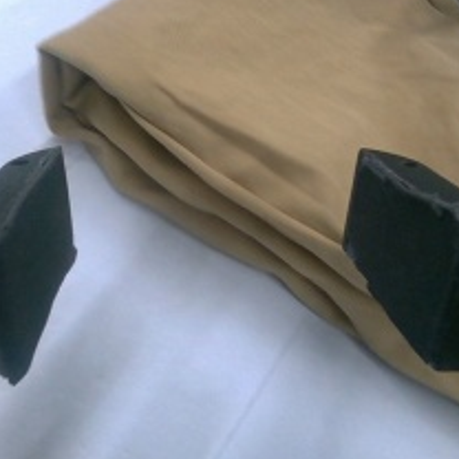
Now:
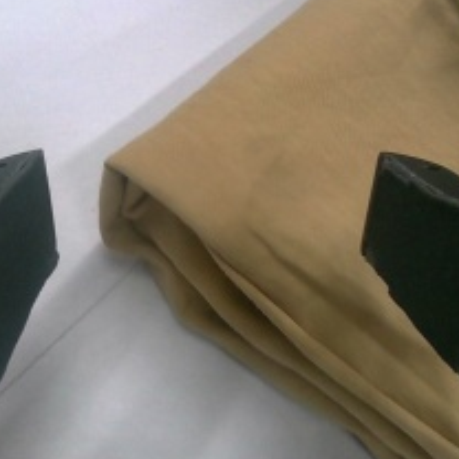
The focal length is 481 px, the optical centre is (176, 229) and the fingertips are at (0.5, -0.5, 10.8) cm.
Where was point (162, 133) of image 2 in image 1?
[87, 23]
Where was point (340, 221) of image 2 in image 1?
[247, 89]
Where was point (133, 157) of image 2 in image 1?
[60, 40]
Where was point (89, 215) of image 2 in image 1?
[36, 112]
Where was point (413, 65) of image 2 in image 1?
out of view
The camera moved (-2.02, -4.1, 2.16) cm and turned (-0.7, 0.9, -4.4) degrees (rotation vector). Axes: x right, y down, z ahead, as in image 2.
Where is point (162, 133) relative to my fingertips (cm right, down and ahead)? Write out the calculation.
Same point in image 1: (87, 23)
Lens distortion: small
With the camera's turn undone = (87, 23) rotated by (0.7, -0.9, 4.4) degrees = (95, 9)
Shift in y = 9 − 133 = -124 px
Pixels from centre = 9 − 229 = -220 px
Depth = (focal length × move down − pixels from centre × move ahead) ÷ shift = (481 × (-4.1) − (-220) × 2.16) ÷ (-124) = (-1972.1 − (-475.2)) ÷ (-124) = -1496.9 ÷ (-124) = 12.1 cm
Right of the camera = (x − centre x) × depth ÷ focal length = (162 − 176) × 12.1 ÷ 481 = -0.4 cm
Down from the camera = (y − centre y) × depth ÷ focal length = (133 − 229) × 12.1 ÷ 481 = -2.4 cm
From the fingertips = (right, down, depth) − fingertips = (-0.4, -2.4, 12.1) − (0.5, -0.5, 10.8) = (-0.9, -1.9, 1.3) cm
Would the fingertips close on that exact spot? no
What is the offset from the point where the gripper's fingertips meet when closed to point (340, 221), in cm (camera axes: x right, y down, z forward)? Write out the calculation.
Same point in image 1: (247, 89)
Lens distortion: small
With the camera's turn undone = (247, 89) rotated by (0.7, -0.9, 4.4) degrees = (250, 89)
Shift in y = 89 − 221 = -132 px
Pixels from centre = 89 − 229 = -140 px
Depth = (focal length × move down − pixels from centre × move ahead) ÷ shift = (481 × (-4.1) − (-140) × 2.16) ÷ (-132) = (-1972.1 − (-302.4)) ÷ (-132) = -1669.7 ÷ (-132) = 12.6 cm
Right of the camera = (x − centre x) × depth ÷ focal length = (340 − 176) × 12.6 ÷ 481 = 4.3 cm
Down from the camera = (y − centre y) × depth ÷ focal length = (221 − 229) × 12.6 ÷ 481 = -0.2 cm
From the fingertips = (right, down, depth) − fingertips = (4.3, -0.2, 12.6) − (0.5, -0.5, 10.8) = (3.8, 0.3, 1.8) cm
Would the fingertips close on that exact spot? no
